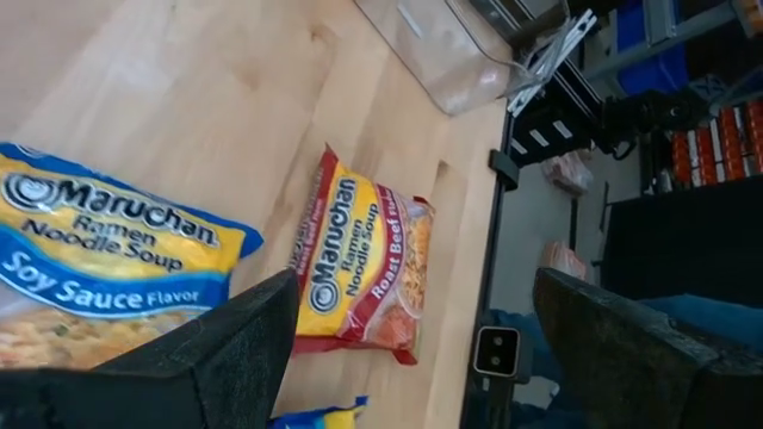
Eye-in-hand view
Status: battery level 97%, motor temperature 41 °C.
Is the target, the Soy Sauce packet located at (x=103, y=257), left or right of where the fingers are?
Left.
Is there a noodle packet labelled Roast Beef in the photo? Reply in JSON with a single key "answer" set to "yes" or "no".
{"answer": "yes"}
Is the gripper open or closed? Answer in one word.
Open
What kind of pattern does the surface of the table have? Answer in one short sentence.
The table has a light wood grain pattern.
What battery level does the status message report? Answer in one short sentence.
The battery level is 97%.
